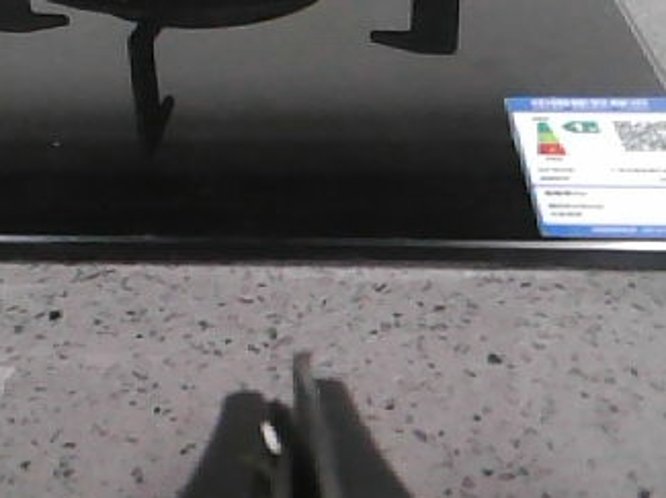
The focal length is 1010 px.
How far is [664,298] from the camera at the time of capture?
0.728 ft

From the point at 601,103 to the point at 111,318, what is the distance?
147mm

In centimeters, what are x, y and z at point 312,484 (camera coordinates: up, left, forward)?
(-2.1, 0.2, 9.2)

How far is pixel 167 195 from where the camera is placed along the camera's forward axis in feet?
0.793

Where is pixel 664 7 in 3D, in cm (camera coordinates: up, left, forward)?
(8.4, -11.4, 35.3)

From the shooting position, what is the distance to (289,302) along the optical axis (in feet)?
0.716

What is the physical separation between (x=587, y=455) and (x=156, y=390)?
0.080 m

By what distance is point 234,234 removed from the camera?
23.0 cm

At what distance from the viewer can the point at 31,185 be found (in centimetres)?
24.5

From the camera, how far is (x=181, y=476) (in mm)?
179

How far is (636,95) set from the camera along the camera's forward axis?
28.3cm

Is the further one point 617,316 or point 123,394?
point 617,316

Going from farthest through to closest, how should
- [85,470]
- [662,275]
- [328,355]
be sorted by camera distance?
[662,275], [328,355], [85,470]

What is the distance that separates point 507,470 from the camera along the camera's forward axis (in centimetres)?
18.2

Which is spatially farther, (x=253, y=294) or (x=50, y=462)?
(x=253, y=294)

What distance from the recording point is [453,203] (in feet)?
0.784

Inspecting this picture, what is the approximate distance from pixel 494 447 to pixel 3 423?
0.091 meters

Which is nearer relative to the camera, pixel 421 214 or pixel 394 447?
pixel 394 447

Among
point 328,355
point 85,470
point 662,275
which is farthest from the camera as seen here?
point 662,275

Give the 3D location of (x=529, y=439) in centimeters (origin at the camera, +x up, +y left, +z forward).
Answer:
(-3.4, -3.5, 18.8)

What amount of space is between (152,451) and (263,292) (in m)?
0.050

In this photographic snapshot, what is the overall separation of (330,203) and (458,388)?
60 millimetres
